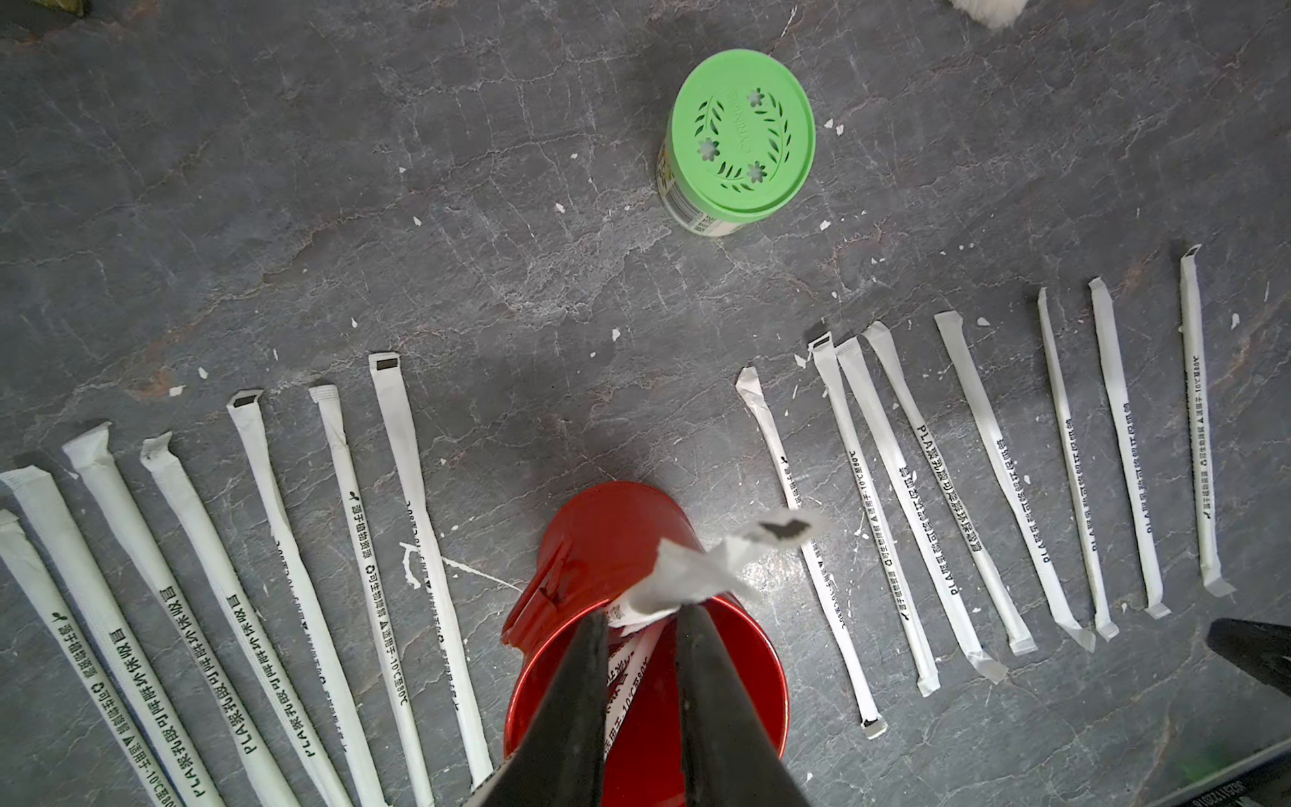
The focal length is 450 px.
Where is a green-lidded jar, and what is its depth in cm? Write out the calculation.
Position in the image: (737, 152)
Endpoints: (667, 126), (811, 166)
Apparent size = sqrt((811 - 667)^2 + (166 - 126)^2) = 149 px
Actual size: about 6.8 cm
Depth = focal length * actual size / apparent size = 450 * 6.8 / 149 = 20.5 cm
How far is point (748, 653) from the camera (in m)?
0.160
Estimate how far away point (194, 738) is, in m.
0.232
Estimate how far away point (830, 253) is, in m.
0.267
